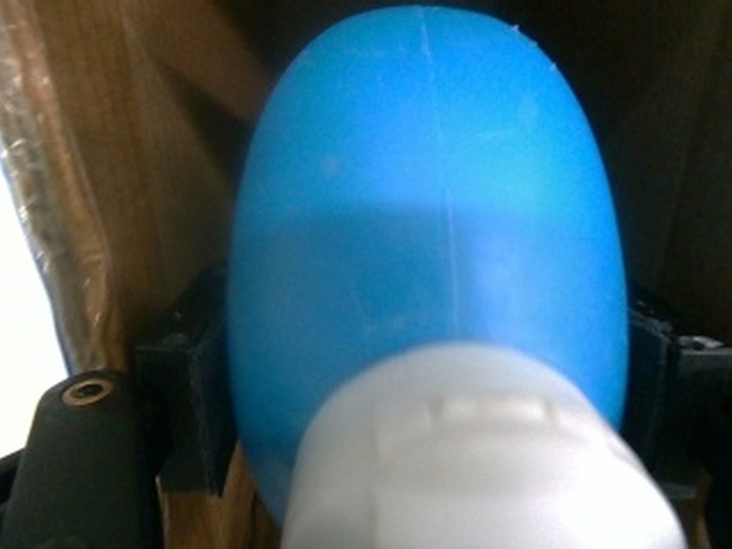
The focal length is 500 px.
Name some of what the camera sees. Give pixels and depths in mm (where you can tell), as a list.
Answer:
- blue bottle (428, 241): 67 mm
- white cap (481, 456)

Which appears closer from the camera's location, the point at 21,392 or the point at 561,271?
the point at 561,271

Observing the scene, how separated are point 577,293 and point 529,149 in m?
0.022

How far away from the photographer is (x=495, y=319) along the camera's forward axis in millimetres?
68

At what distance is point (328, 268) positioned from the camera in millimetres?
69

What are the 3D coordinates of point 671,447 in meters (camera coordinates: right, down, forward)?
(0.047, 0.027, 0.077)

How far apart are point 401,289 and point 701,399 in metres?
0.048

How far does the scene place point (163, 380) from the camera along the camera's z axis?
7.3cm

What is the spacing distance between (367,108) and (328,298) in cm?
2.8

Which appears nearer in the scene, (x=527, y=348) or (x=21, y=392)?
(x=527, y=348)

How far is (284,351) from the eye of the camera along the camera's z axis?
0.234 ft

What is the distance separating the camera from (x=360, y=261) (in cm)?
6.8

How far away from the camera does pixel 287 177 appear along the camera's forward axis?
73 mm

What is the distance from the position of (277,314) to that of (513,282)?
3.3 centimetres

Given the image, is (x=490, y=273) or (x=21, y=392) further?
(x=21, y=392)

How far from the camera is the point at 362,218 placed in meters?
0.068

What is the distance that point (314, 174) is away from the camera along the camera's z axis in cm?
7.1

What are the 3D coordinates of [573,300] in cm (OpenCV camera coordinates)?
(3.0, 0.4, 7.1)
